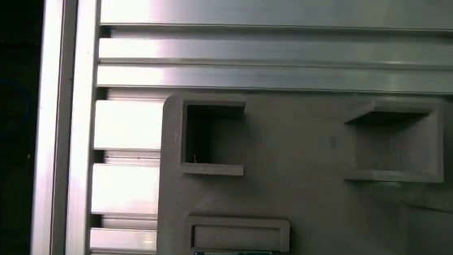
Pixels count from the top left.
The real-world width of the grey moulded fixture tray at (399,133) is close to 4.6 cm.
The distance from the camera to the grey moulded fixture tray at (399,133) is 17.6 cm.
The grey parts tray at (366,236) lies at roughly 18.6 cm from the camera.
